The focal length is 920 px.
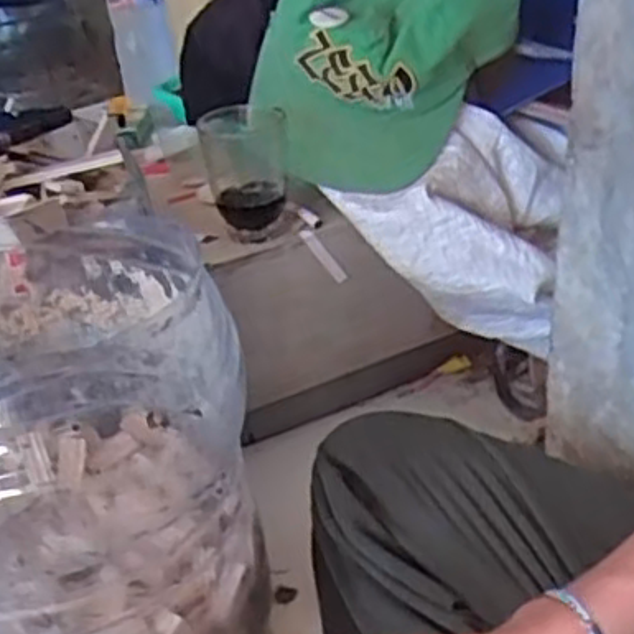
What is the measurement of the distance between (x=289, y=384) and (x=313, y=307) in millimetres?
75

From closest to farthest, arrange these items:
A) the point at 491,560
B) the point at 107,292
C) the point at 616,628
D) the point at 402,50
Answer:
the point at 616,628
the point at 491,560
the point at 107,292
the point at 402,50

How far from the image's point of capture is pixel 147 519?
22.68 inches

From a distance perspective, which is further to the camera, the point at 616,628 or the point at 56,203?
the point at 56,203

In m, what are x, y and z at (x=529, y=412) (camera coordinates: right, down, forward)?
(0.193, 0.088, 0.844)

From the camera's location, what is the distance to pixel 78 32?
1221 mm

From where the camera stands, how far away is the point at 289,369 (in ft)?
2.68

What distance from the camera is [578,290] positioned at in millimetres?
687

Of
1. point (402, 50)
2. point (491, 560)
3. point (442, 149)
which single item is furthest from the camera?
point (442, 149)

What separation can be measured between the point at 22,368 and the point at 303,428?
31.4 centimetres

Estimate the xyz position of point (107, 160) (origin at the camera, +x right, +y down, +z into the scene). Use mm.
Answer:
(-161, -120, 710)

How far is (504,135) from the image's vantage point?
0.80 metres

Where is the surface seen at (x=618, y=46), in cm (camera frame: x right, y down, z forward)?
(18.3, -16.3, 57.8)

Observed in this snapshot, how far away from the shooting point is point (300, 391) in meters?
0.84

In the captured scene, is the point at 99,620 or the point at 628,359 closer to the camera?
the point at 99,620

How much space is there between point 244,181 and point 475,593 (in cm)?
39.8

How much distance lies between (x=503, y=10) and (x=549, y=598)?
492 mm

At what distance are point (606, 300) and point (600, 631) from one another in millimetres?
314

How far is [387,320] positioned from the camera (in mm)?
847

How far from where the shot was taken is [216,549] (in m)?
0.52

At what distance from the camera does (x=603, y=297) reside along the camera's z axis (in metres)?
0.67

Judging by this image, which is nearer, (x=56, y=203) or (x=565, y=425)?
(x=56, y=203)

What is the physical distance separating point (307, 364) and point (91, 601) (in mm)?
384
